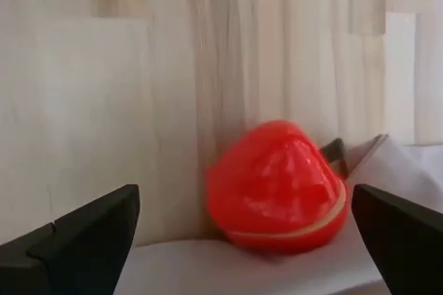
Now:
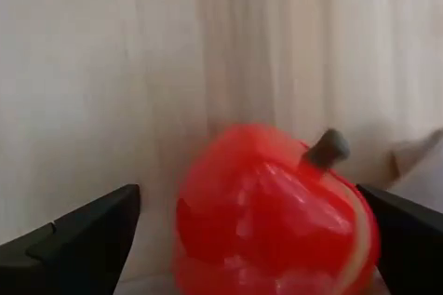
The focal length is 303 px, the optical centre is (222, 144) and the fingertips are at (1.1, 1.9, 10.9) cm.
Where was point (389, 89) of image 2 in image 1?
[332, 106]
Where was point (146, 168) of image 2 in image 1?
[151, 160]
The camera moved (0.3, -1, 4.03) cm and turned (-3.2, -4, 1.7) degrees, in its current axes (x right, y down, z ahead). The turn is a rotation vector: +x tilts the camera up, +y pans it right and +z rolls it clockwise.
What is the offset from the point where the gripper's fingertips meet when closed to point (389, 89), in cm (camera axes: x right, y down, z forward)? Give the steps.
Same point in image 1: (332, 106)
Lens distortion: small
With the camera's turn undone = (332, 106) rotated by (3.2, 4, -1.7) degrees = (356, 84)
Parallax in x = 356 - 389 = -33 px
Pixels from centre = 356 - 222 = 134 px
Depth = (focal length * move right - pixels from centre * move ahead) / parallax = (303 * 0.3 - 134 * 4.03) / (-33) = (90.9 - 540.02) / (-33) = -449.12 / (-33) = 13.6 cm
Right of the camera = (x - centre x) * depth / focal length = (389 - 222) * 13.6 / 303 = 7.5 cm
Down from the camera = (y - centre y) * depth / focal length = (89 - 144) * 13.6 / 303 = -2.5 cm
From the fingertips = (right, down, depth) - fingertips = (7.5, -2.5, 13.6) - (1.1, 1.9, 10.9) = (6.4, -4.4, 2.7) cm
Is that point where the fingertips would close? no
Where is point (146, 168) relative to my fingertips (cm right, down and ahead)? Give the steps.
Same point in image 1: (151, 160)
Lens distortion: small
With the camera's turn undone = (151, 160) rotated by (3.2, 4, -1.7) degrees = (173, 145)
Parallax in x = 173 - 146 = 27 px
Pixels from centre = 173 - 222 = -49 px
Depth = (focal length * move right - pixels from centre * move ahead) / parallax = (303 * 0.3 - (-49) * 4.03) / 27 = (90.9 - (-197.47)) / 27 = 288.37 / 27 = 10.7 cm
Right of the camera = (x - centre x) * depth / focal length = (146 - 222) * 10.7 / 303 = -2.7 cm
Down from the camera = (y - centre y) * depth / focal length = (168 - 144) * 10.7 / 303 = 0.8 cm
From the fingertips = (right, down, depth) - fingertips = (-2.7, 0.8, 10.7) - (1.1, 1.9, 10.9) = (-3.8, -1.1, -0.2) cm
Is that point where the fingertips would close? maybe
